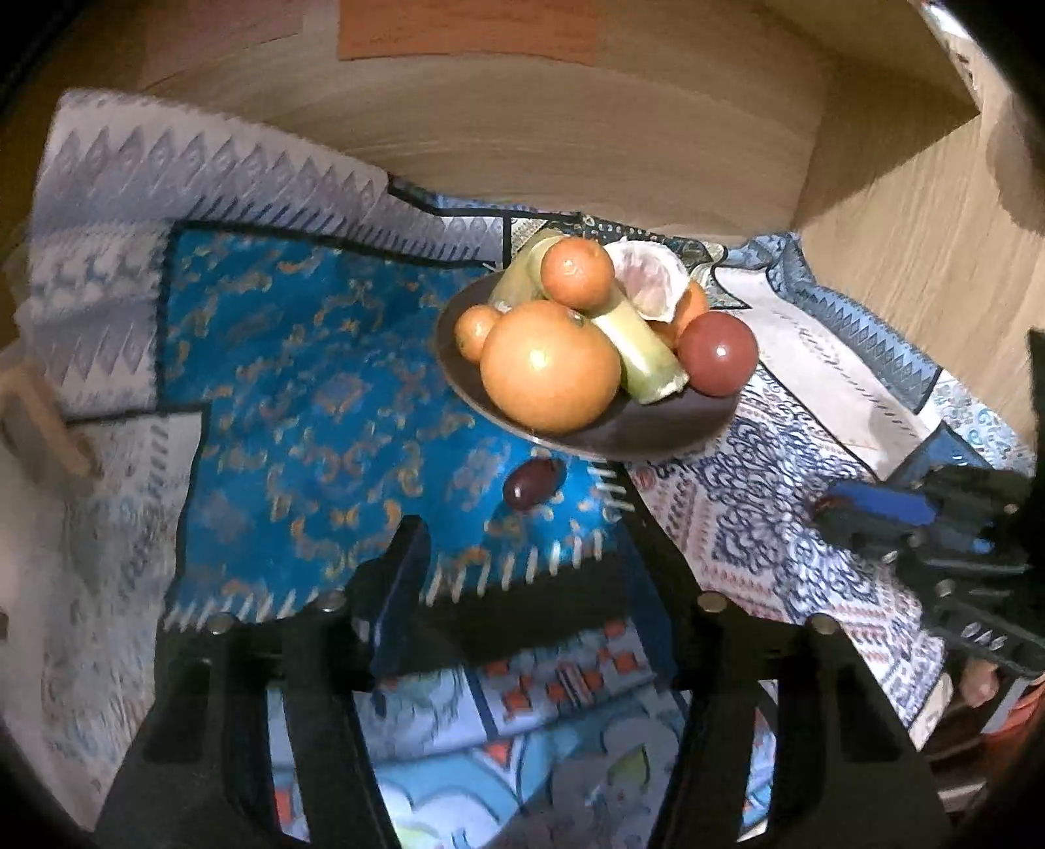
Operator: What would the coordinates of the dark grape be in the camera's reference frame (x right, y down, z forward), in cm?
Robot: (0.5, 2.6, 17.2)
